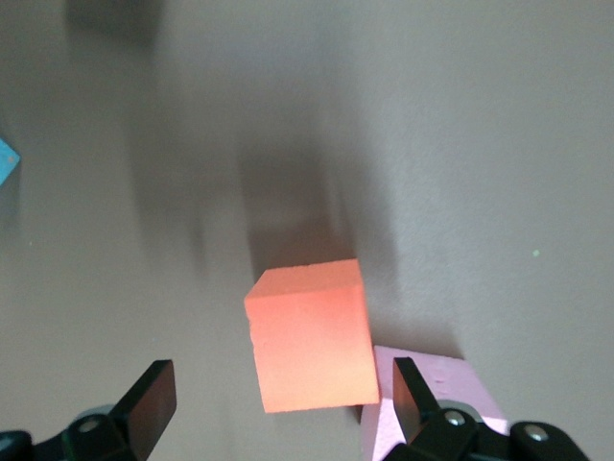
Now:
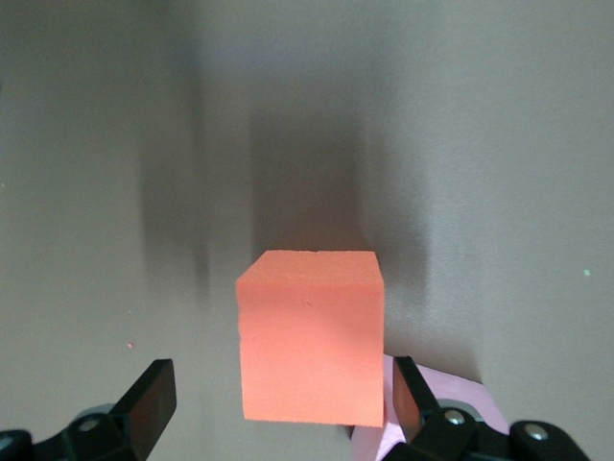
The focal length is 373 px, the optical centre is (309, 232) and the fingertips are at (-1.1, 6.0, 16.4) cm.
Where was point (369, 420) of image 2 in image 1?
[368, 399]
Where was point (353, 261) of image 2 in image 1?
[338, 270]
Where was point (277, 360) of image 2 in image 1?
[286, 359]
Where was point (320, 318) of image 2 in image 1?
[316, 320]
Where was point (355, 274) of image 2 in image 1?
[341, 280]
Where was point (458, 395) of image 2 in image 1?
[444, 372]
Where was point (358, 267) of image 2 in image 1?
[343, 274]
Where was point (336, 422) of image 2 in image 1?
[341, 404]
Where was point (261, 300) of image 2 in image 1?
[266, 311]
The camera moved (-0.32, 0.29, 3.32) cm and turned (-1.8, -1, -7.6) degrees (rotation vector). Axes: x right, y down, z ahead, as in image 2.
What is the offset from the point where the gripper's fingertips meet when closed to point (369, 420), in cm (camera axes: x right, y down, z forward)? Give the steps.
In image 1: (368, 399)
Lens distortion: small
Without the rotation = (368, 399) rotated by (1.8, 1, 7.6) degrees = (352, 392)
Parallax in y = 392 - 420 = -28 px
Pixels from centre = 392 - 232 = 160 px
Depth = (focal length * move down - pixels from centre * move ahead) / parallax = (373 * 0.29 - 160 * 3.32) / (-28) = (108.17 - 531.2) / (-28) = -423.03 / (-28) = 15.1 cm
Right of the camera = (x - centre x) * depth / focal length = (369 - 309) * 15.1 / 373 = 2.4 cm
Down from the camera = (y - centre y) * depth / focal length = (420 - 232) * 15.1 / 373 = 7.6 cm
Offset = (right, down, depth) - fingertips = (2.4, 7.6, 15.1) - (-1.1, 6.0, 16.4) = (3.5, 1.6, -1.3) cm
If I closed now, would that point be between the fingertips? maybe
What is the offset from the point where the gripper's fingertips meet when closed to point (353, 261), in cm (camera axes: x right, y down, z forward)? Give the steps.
In image 1: (338, 270)
Lens distortion: small
Without the rotation = (338, 270) rotated by (1.8, 1, 7.6) degrees = (340, 262)
Parallax in x = 340 - 353 = -13 px
Pixels from centre = 340 - 309 = 31 px
Depth = (focal length * move right - pixels from centre * move ahead) / parallax = (373 * (-0.32) - 31 * 3.32) / (-13) = (-119.36 - 102.92) / (-13) = -222.28 / (-13) = 17.1 cm
Right of the camera = (x - centre x) * depth / focal length = (353 - 309) * 17.1 / 373 = 2.0 cm
Down from the camera = (y - centre y) * depth / focal length = (261 - 232) * 17.1 / 373 = 1.3 cm
Offset = (right, down, depth) - fingertips = (2.0, 1.3, 17.1) - (-1.1, 6.0, 16.4) = (3.1, -4.7, 0.7) cm
If I closed now, would that point be between the fingertips? no
